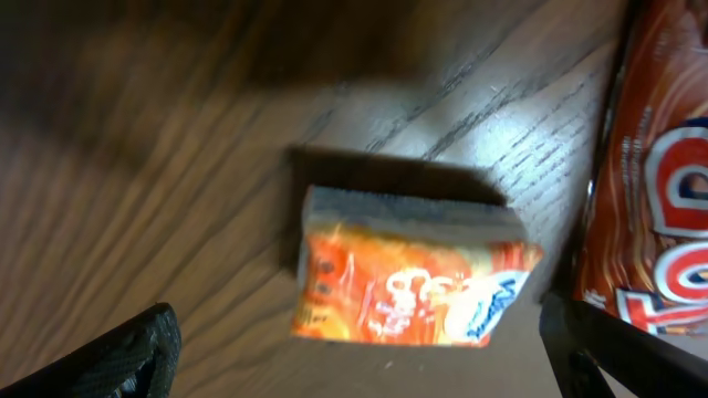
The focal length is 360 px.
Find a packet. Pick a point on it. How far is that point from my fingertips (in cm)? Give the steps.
Where the fingertips would meet: at (350, 329), depth ≈ 9.5 cm
Packet: at (416, 264), depth ≈ 10.5 cm
Ahead = object depth − fingertip depth = 10.5 − 9.5 = 1.0 cm
Right of the fingertips ≈ 1.9 cm
Down from the fingertips ≈ -1.5 cm
Distance = √(ahead² + right² + down²) = √(1.0² + 1.9² + (-1.5)²) = 2.6 cm
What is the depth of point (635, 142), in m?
0.100
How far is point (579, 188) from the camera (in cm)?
12.4
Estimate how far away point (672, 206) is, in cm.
9.9
